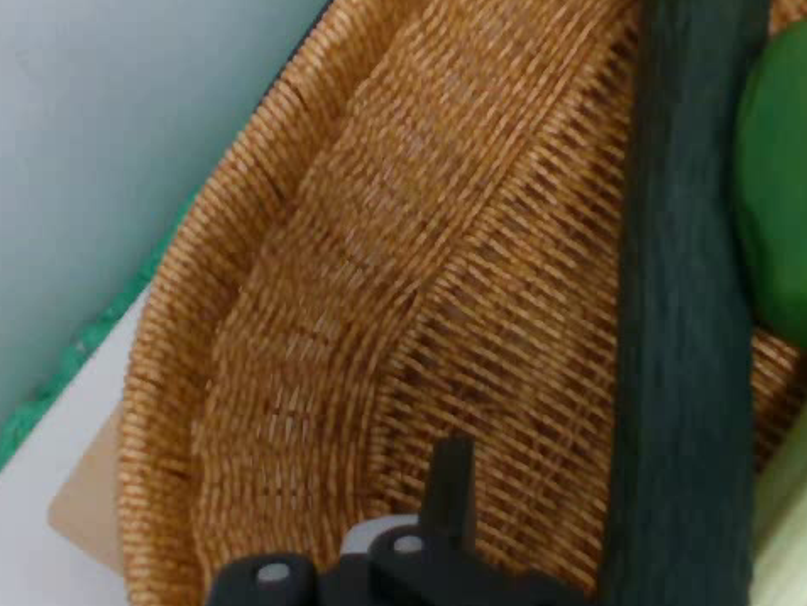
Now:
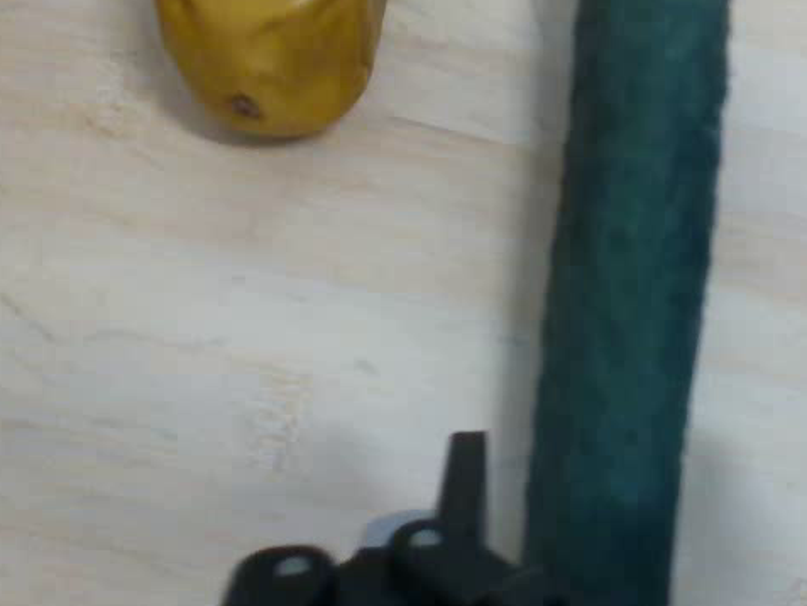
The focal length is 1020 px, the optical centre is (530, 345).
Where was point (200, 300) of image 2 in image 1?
out of view
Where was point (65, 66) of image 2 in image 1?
out of view
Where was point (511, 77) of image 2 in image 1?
out of view
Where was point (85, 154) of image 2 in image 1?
out of view
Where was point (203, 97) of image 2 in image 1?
out of view
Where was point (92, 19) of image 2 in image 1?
out of view
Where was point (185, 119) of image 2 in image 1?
out of view
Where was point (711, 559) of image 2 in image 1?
out of view
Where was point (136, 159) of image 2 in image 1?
out of view
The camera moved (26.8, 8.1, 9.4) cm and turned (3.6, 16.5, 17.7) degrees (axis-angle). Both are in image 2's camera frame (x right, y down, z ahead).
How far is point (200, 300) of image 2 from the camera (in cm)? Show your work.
Match in image 1: out of view, so can't triangulate
Depth ≈ 24.7 cm
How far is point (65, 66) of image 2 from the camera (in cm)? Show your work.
Match in image 1: out of view, so can't triangulate
Depth ≈ 25.7 cm
